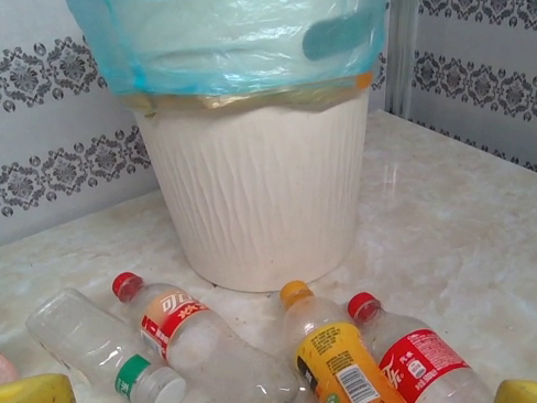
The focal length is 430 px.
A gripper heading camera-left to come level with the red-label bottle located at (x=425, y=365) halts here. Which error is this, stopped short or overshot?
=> overshot
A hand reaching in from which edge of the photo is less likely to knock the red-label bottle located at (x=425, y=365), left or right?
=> left
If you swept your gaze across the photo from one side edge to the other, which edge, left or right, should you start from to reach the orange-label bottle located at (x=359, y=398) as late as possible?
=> left
